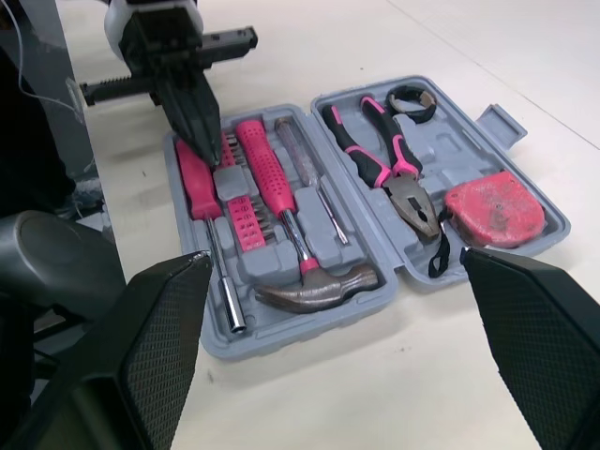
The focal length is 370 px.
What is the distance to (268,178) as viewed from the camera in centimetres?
27.6

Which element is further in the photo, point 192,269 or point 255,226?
point 255,226

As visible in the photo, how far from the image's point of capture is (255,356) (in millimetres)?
216

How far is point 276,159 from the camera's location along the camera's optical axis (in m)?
0.29

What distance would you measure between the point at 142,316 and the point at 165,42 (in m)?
0.22

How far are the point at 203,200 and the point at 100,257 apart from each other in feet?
0.61

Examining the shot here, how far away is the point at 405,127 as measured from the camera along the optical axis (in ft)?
1.03

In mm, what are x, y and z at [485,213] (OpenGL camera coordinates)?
(126, 10, -252)

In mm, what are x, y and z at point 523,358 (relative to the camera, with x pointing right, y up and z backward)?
(45, -27, -75)

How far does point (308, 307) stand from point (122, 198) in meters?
0.18

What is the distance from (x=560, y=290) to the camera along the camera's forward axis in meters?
0.07

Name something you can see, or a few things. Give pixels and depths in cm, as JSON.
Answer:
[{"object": "pink screwdriver", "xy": [195, 182], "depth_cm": 27.1}, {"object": "tool case", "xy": [315, 322], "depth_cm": 21.2}]

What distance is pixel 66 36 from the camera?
0.44 meters

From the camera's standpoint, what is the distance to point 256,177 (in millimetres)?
283

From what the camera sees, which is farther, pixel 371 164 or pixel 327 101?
pixel 327 101

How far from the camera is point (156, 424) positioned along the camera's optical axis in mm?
66

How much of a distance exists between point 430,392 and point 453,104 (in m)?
0.24
